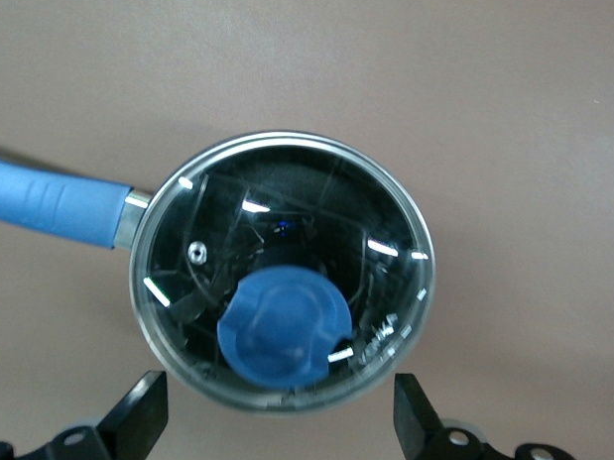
### How far from the camera would you say the blue knob seen at (281, 323) is?
(A) 74 centimeters (B) 28 centimeters (C) 46 centimeters (D) 17 centimeters
(D) 17 centimeters

### camera to pixel (426, 94) longer than camera to pixel (502, 324)?
(A) No (B) Yes
(A) No

### Next, the distance between the blue knob seen at (281, 323) and pixel (434, 344).
(A) 7 centimeters (B) 38 centimeters (C) 21 centimeters (D) 12 centimeters
(C) 21 centimeters

### Do you think pixel (91, 150) or pixel (434, 344) is closer to the camera?
(A) pixel (434, 344) (B) pixel (91, 150)
(B) pixel (91, 150)

